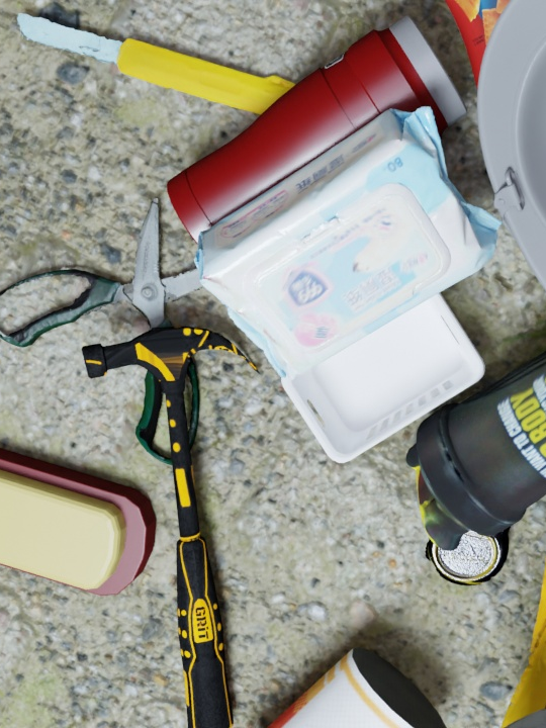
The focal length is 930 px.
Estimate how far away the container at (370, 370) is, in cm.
66.9
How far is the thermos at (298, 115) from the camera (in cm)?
63.7
